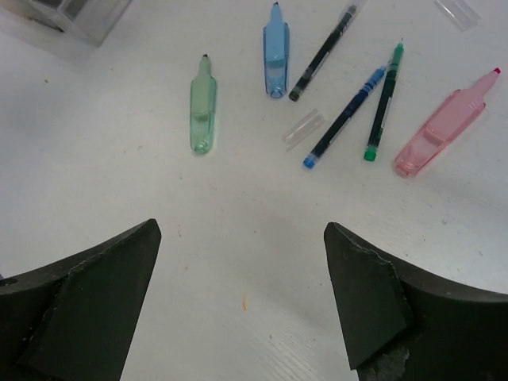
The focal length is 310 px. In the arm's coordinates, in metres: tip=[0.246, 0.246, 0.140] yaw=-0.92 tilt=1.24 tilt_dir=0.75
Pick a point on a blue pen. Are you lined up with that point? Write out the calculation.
Blue pen: pixel (345, 119)
Spot straight below the gripper: (287, 261)
Error right in the picture ≈ 0.058 m
Error up in the picture ≈ 0.122 m
Picture right, in the arm's axes = (cos(yaw), sin(yaw)) = (cos(-0.92), sin(-0.92)) = (0.606, -0.796)
Picture up, in the arm's axes = (-sin(yaw), cos(yaw)) = (0.796, 0.606)
Move = error right × picture right + error up × picture up = 0.058 × (0.606, -0.796) + 0.122 × (0.796, 0.606) = (0.132, 0.028) m
New position = tip + move = (0.246, 0.246) + (0.132, 0.028) = (0.378, 0.274) m
Length of the move = √(0.132² + 0.028²) = 0.135 m
Lined up (within 0.02 m)? 0.135 ≥ 0.02, so no
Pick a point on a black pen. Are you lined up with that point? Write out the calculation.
Black pen: pixel (321, 54)
Spot straight below the gripper: (287, 261)
Error right in the picture ≈ 0.042 m
Error up in the picture ≈ 0.195 m
Picture right, in the arm's axes = (cos(yaw), sin(yaw)) = (cos(-0.92), sin(-0.92)) = (0.606, -0.796)
Picture up, in the arm's axes = (-sin(yaw), cos(yaw)) = (0.796, 0.606)
Move = error right × picture right + error up × picture up = 0.042 × (0.606, -0.796) + 0.195 × (0.796, 0.606) = (0.181, 0.085) m
New position = tip + move = (0.246, 0.246) + (0.181, 0.085) = (0.427, 0.331) m
Length of the move = √(0.181² + 0.085²) = 0.200 m
Lined up (within 0.02 m)? 0.200 ≥ 0.02, so no
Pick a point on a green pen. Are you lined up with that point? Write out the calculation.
Green pen: pixel (382, 104)
Spot straight below the gripper: (287, 261)
Error right in the picture ≈ 0.089 m
Error up in the picture ≈ 0.131 m
Picture right, in the arm's axes = (cos(yaw), sin(yaw)) = (cos(-0.92), sin(-0.92)) = (0.606, -0.796)
Picture up, in the arm's axes = (-sin(yaw), cos(yaw)) = (0.796, 0.606)
Move = error right × picture right + error up × picture up = 0.089 × (0.606, -0.796) + 0.131 × (0.796, 0.606) = (0.158, 0.009) m
New position = tip + move = (0.246, 0.246) + (0.158, 0.009) = (0.404, 0.255) m
Length of the move = √(0.158² + 0.009²) = 0.158 m
Lined up (within 0.02 m)? 0.158 ≥ 0.02, so no
